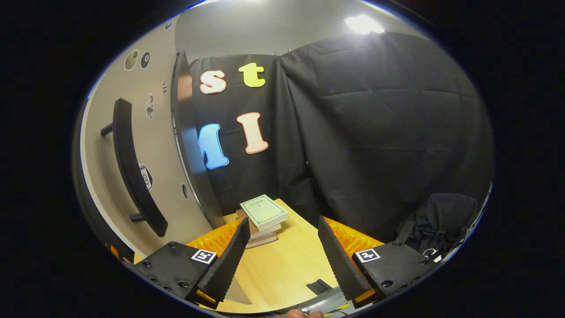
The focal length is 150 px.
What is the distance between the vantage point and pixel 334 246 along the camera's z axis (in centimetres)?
8.7

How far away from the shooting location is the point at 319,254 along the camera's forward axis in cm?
46.2

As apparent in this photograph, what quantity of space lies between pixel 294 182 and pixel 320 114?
0.583 meters

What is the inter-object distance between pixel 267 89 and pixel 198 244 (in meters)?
1.100

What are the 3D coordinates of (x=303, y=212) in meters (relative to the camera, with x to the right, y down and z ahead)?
(0.172, 0.478, 1.109)

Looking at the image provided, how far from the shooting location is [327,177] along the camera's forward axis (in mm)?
893

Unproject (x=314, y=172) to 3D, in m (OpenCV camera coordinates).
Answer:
(0.208, 0.078, 0.942)

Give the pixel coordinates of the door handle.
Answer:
[132, 170]

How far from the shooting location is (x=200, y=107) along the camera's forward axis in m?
0.710

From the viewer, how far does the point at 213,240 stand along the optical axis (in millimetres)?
91

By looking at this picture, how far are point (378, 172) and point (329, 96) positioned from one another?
0.593 m

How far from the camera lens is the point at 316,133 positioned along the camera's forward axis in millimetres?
862

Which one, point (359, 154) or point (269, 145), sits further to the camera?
point (269, 145)

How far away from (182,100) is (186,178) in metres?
0.291

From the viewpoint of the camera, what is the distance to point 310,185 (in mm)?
1037

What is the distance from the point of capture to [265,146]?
0.974 metres

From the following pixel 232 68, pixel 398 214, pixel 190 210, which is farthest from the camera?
pixel 232 68

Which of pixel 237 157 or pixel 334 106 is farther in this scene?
pixel 237 157
